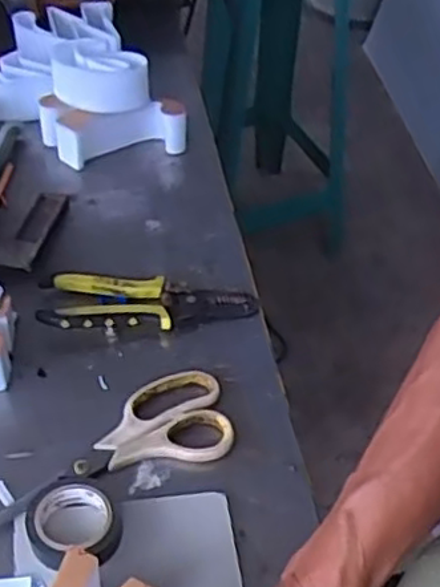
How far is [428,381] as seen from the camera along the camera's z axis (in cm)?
39.8

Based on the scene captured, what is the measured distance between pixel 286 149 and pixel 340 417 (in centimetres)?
80.9

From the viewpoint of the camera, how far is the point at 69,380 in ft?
1.99

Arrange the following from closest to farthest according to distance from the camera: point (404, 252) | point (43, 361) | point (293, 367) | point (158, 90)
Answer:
1. point (43, 361)
2. point (158, 90)
3. point (293, 367)
4. point (404, 252)

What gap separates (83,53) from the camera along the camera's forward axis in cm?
78.7

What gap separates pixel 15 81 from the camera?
832 millimetres

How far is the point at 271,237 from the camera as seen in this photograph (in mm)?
1717

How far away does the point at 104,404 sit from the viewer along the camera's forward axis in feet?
1.94

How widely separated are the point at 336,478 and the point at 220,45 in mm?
743

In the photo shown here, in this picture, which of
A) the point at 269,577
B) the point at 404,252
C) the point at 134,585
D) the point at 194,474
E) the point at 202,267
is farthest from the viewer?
the point at 404,252

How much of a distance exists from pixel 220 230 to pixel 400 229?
3.987ft

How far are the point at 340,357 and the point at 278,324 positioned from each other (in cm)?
14.5

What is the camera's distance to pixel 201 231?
0.74m

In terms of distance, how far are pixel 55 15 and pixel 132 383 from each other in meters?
0.49

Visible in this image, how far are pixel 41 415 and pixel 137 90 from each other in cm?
35.0

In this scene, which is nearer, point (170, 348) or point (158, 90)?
point (170, 348)

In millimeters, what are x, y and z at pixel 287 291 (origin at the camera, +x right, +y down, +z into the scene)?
(142, -1, 1711)

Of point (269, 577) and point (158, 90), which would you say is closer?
point (269, 577)

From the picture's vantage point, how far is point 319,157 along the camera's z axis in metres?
2.23

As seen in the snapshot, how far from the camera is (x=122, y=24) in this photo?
1.04 metres

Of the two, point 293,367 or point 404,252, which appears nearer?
point 293,367

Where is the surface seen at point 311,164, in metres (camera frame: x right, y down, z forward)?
(0.241, -0.335, 2.201)

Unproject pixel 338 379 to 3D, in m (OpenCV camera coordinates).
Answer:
(0.239, 0.175, 1.633)
